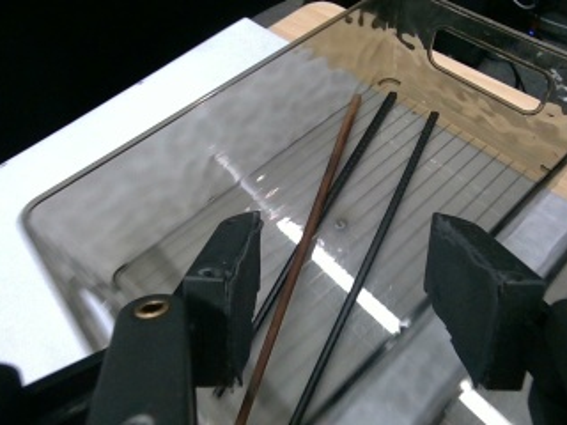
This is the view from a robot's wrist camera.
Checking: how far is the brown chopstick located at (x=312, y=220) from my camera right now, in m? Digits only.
0.24
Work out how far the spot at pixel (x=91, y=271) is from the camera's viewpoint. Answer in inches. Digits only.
9
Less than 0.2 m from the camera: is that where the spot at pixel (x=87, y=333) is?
yes
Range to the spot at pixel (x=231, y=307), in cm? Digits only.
7
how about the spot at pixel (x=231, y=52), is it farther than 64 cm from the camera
no
